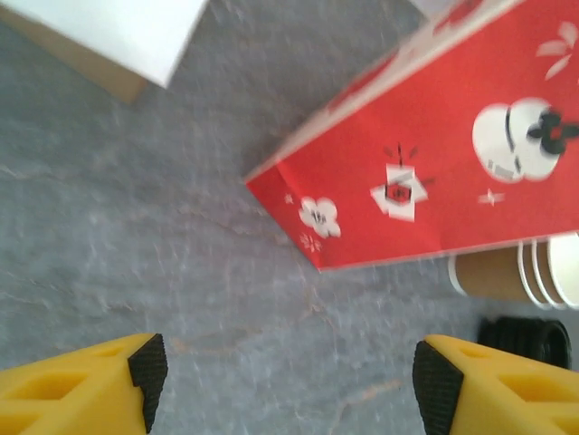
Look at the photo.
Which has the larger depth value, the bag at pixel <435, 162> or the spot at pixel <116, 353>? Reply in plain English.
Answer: The bag at pixel <435, 162>, by depth.
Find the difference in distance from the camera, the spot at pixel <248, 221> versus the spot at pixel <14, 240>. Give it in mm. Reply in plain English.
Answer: 90 millimetres farther.
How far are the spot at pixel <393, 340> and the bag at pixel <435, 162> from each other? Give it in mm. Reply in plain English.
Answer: roughly 247 millimetres
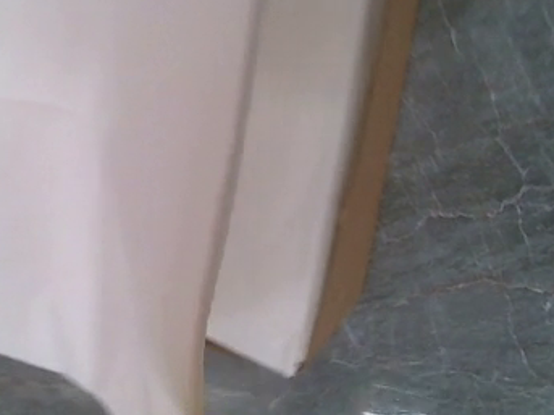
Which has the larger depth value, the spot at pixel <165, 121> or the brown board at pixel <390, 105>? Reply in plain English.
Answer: The brown board at pixel <390, 105>, by depth.
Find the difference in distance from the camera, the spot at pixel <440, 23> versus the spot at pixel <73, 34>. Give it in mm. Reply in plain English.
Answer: 25 millimetres farther.
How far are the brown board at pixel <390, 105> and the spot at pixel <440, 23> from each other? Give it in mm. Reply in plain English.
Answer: roughly 27 millimetres
